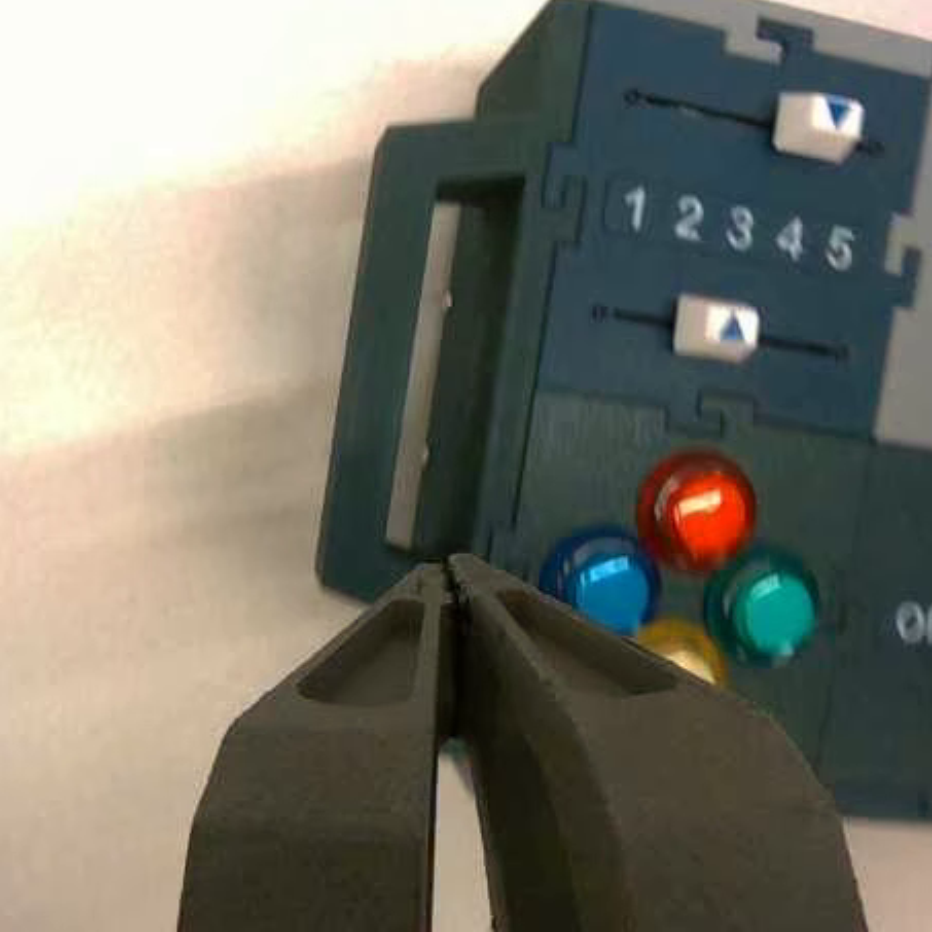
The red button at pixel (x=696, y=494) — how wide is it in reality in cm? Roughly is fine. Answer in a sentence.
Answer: Measured across, the red button at pixel (x=696, y=494) comes to 3 cm.
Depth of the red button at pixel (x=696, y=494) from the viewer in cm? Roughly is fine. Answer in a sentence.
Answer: Measured from the camera, the red button at pixel (x=696, y=494) is 23 cm away.
